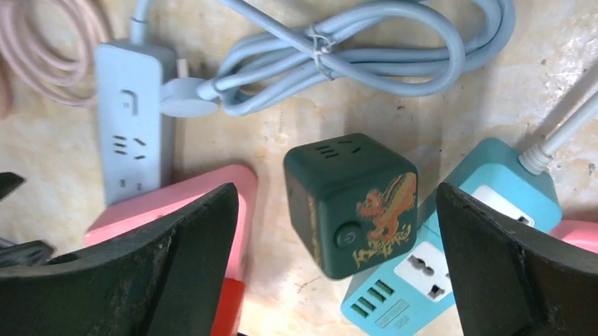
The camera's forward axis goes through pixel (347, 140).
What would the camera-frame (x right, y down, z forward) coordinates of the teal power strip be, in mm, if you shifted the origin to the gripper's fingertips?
(52, 58, 66)
